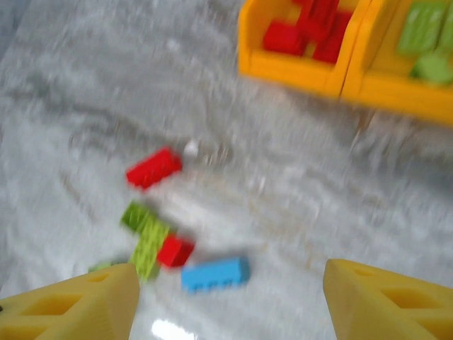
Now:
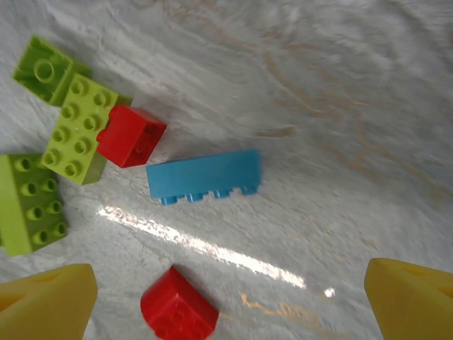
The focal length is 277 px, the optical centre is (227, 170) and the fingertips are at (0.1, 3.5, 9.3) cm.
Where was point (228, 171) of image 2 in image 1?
[225, 270]
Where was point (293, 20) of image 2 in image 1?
[262, 183]
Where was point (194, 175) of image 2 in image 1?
[207, 273]
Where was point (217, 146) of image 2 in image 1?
[224, 256]
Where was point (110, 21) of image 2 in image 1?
[170, 188]
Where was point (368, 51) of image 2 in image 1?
[305, 198]
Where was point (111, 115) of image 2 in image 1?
[165, 238]
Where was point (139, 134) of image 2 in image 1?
[178, 248]
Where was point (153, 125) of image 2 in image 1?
[187, 243]
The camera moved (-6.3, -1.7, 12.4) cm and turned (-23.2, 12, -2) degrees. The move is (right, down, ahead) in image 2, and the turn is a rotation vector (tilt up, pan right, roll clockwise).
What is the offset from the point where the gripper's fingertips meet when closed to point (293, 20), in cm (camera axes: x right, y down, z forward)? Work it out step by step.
In image 1: (262, 183)
Lens distortion: small
With the camera's turn undone = (262, 183) rotated by (23.2, -12, 2) degrees = (205, 66)
Disparity in x = 205 - 293 = -88 px
Pixels from centre = 205 - 227 = -22 px
Depth = (focal length * move right - pixels from centre * move ahead) / disparity = (277 * (-6.3) - (-22) * 12.4) / (-88) = (-1745.1 - (-272.8)) / (-88) = -1472.3 / (-88) = 16.7 cm
Right of the camera = (x - centre x) * depth / focal length = (293 - 227) * 16.7 / 277 = 4.0 cm
Down from the camera = (y - centre y) * depth / focal length = (20 - 170) * 16.7 / 277 = -9.0 cm
From the fingertips = (right, down, depth) - fingertips = (4.0, -9.0, 16.7) - (0.1, 3.5, 9.3) = (3.9, -12.5, 7.4) cm
Between the fingers? no
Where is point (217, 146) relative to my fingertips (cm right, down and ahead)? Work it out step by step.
In image 1: (224, 256)
Lens distortion: small
With the camera's turn undone = (224, 256) rotated by (23.2, -12, 2) degrees = (164, 140)
Disparity in x = 164 - 217 = -53 px
Pixels from centre = 164 - 227 = -63 px
Depth = (focal length * move right - pixels from centre * move ahead) / disparity = (277 * (-6.3) - (-63) * 12.4) / (-53) = (-1745.1 - (-781.2)) / (-53) = -963.9 / (-53) = 18.2 cm
Right of the camera = (x - centre x) * depth / focal length = (217 - 227) * 18.2 / 277 = -0.7 cm
Down from the camera = (y - centre y) * depth / focal length = (146 - 170) * 18.2 / 277 = -1.6 cm
From the fingertips = (right, down, depth) - fingertips = (-0.7, -1.6, 18.2) - (0.1, 3.5, 9.3) = (-0.8, -5.1, 8.9) cm
Between the fingers? no
